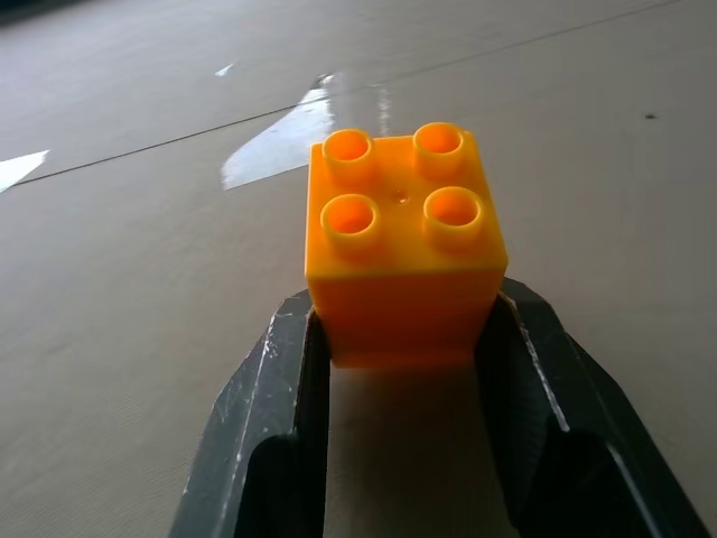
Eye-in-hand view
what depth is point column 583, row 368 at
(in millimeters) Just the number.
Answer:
64
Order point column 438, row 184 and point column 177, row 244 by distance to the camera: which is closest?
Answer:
point column 438, row 184
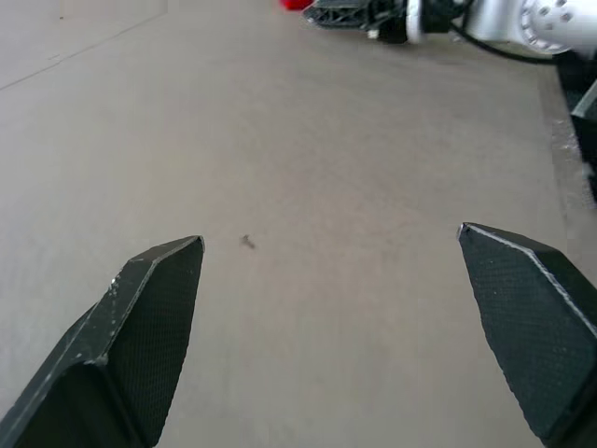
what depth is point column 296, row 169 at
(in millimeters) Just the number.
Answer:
228
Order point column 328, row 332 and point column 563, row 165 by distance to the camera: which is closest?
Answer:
point column 328, row 332
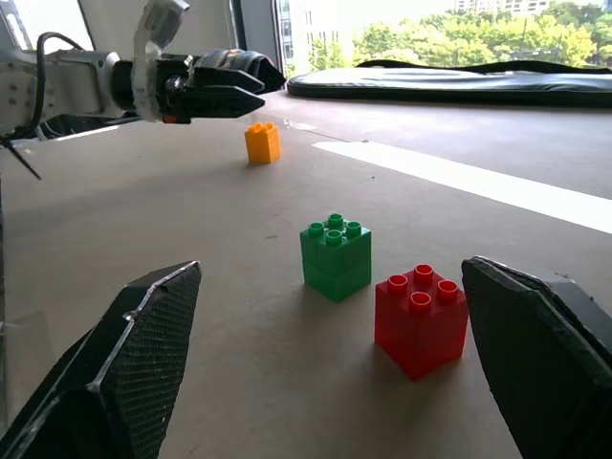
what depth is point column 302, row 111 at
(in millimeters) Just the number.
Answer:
696
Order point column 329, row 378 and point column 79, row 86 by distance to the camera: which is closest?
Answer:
point column 329, row 378
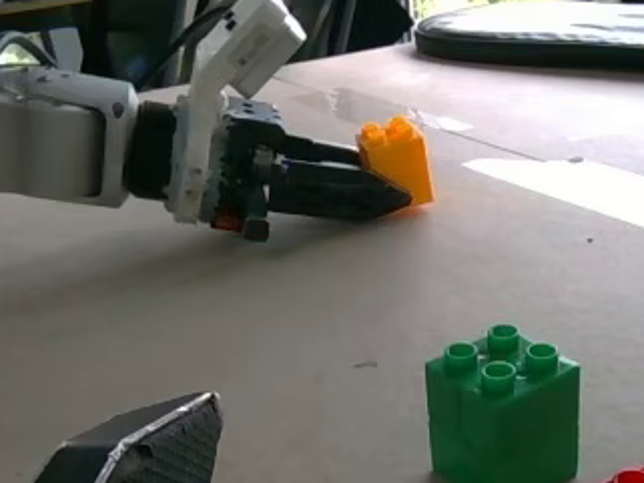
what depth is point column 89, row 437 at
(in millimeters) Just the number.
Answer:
83
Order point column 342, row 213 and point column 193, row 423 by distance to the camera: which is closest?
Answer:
point column 193, row 423
